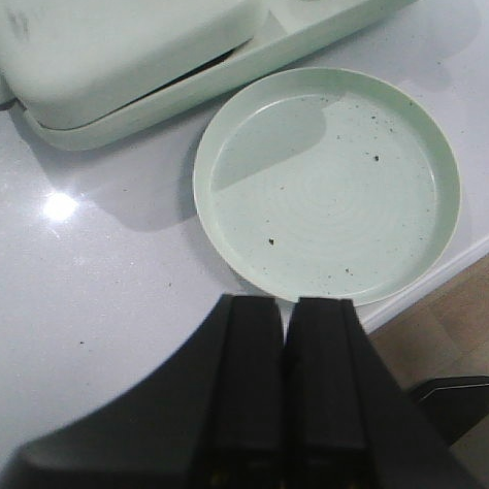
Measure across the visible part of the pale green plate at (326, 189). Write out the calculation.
True size ~ 18.7 cm
Opposite edges: (194, 179), (459, 191)
Size in pixels = sqrt((459 - 194)**2 + (191 - 179)**2) = 265 px
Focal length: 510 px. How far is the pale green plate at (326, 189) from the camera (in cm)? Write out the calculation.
Distance = focal length * true size / size in pixels = 510 * 18.7 / 265 = 36.0 cm
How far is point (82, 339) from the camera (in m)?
0.321
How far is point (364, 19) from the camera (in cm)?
38.1
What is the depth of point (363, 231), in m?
0.359
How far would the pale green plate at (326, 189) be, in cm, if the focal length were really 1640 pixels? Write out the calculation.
Distance = focal length * true size / size in pixels = 1640 * 18.7 / 265 = 115.7 cm
